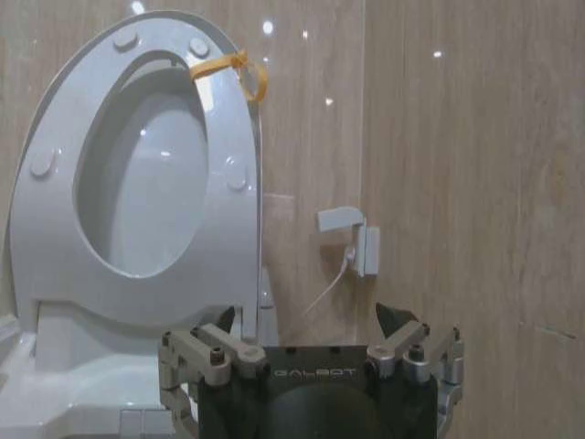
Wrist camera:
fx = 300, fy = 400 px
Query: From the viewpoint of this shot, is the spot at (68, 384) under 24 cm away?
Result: No
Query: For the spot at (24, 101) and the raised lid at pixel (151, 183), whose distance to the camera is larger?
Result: Of the spot at (24, 101) and the raised lid at pixel (151, 183), the camera is farther from the spot at (24, 101).
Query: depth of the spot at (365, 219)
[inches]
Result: In camera coordinates, the spot at (365, 219) has a depth of 29.0 in.
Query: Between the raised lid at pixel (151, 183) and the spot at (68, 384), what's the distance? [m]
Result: The direct distance between the raised lid at pixel (151, 183) and the spot at (68, 384) works out to 0.273 m.
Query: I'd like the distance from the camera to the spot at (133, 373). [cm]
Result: The estimated depth of the spot at (133, 373) from the camera is 47.3 cm.
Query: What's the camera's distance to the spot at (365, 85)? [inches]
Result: The spot at (365, 85) appears at a camera distance of 30.5 in.
